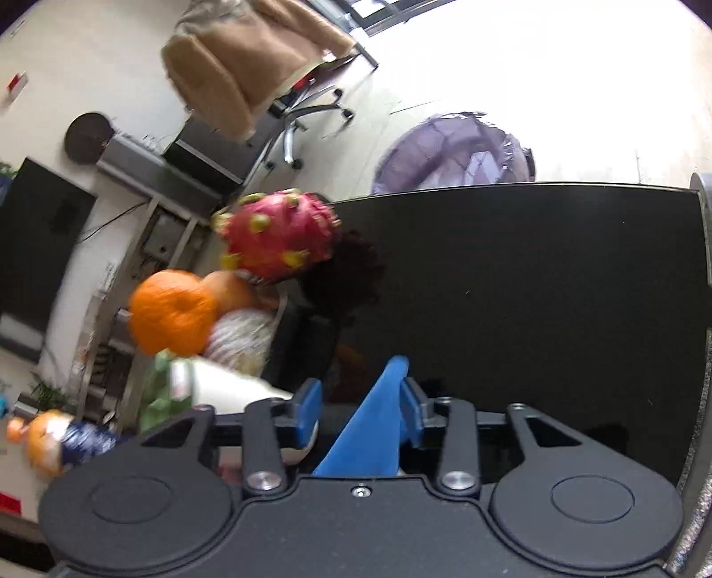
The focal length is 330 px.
is the spot at column 115, row 460 nearer to camera compared to the spot at column 430, row 271
Options: Yes | No
Yes
Work out whether the spot at column 200, row 44 or the spot at column 486, row 194 is the more distant one.
Options: the spot at column 486, row 194 | the spot at column 200, row 44
the spot at column 200, row 44
dist the spot at column 430, row 271 to the spot at column 200, row 44?
Options: 74 cm | 124 cm | 343 cm | 206 cm
124 cm
What is the Euclidean distance between the spot at column 202, row 324 and the spot at column 218, row 149?
Options: 187 cm | 270 cm
187 cm
how far is the spot at column 435, row 316 from the spot at column 486, row 194 in real life
Options: 13 cm | 25 cm
13 cm
Please tell me the depth of the spot at column 218, row 149 as seen from the camera.
Options: 171 cm | 325 cm | 618 cm | 90 cm
171 cm
